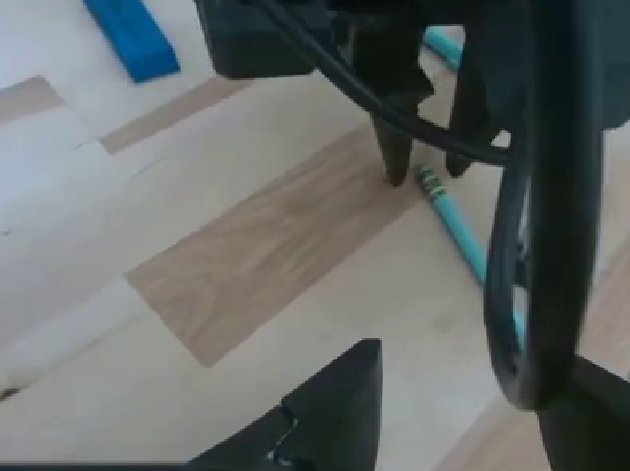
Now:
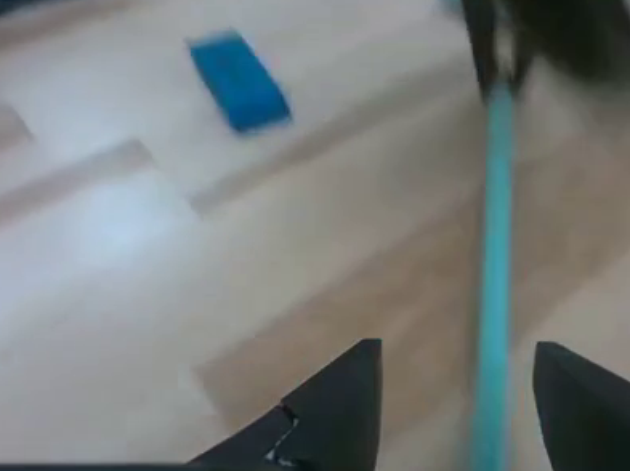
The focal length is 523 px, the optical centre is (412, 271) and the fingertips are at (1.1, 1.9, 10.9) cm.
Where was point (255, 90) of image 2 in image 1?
[149, 43]
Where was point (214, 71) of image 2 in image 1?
[106, 17]
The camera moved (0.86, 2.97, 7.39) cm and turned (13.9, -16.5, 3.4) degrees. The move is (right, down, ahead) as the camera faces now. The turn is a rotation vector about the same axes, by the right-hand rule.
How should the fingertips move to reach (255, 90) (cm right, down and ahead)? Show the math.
In image 1: (149, 43)
Lens distortion: small
With the camera's turn undone = (149, 43) rotated by (-13.9, 16.5, -3.4) degrees = (321, 205)
Disparity in y = 205 − 90 = 115 px
Pixels from centre = 205 − 271 = -66 px
Depth = (focal length × move down − pixels from centre × move ahead) / disparity = (523 × 2.97 − (-66) × 7.39) / 115 = (1553.31 − (-487.74)) / 115 = 2041.05 / 115 = 17.7 cm
Right of the camera = (x − centre x) × depth / focal length = (255 − 412) × 17.7 / 523 = -5.3 cm
Down from the camera = (y − centre y) × depth / focal length = (90 − 271) × 17.7 / 523 = -6.1 cm
Offset = (right, down, depth) − fingertips = (-5.3, -6.1, 17.7) − (1.1, 1.9, 10.9) = (-6.4, -8.0, 6.8) cm
Would the fingertips close on that exact spot? no
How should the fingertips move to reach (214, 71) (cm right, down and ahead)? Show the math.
In image 1: (106, 17)
Lens distortion: small
With the camera's turn undone = (106, 17) rotated by (-13.9, 16.5, -3.4) degrees = (289, 190)
Disparity in y = 190 − 71 = 119 px
Pixels from centre = 190 − 271 = -81 px
Depth = (focal length × move down − pixels from centre × move ahead) / disparity = (523 × 2.97 − (-81) × 7.39) / 119 = (1553.31 − (-598.59)) / 119 = 2151.9 / 119 = 18.1 cm
Right of the camera = (x − centre x) × depth / focal length = (214 − 412) × 18.1 / 523 = -6.9 cm
Down from the camera = (y − centre y) × depth / focal length = (71 − 271) × 18.1 / 523 = -6.9 cm
Offset = (right, down, depth) − fingertips = (-6.9, -6.9, 18.1) − (1.1, 1.9, 10.9) = (-8.0, -8.8, 7.2) cm
Would the fingertips close on that exact spot? no
